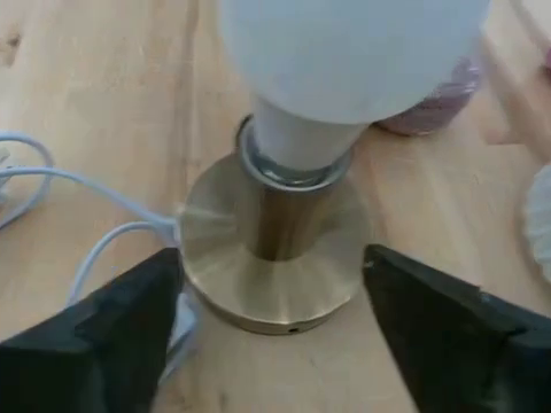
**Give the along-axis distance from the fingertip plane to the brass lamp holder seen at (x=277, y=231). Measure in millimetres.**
Something like 31 mm.

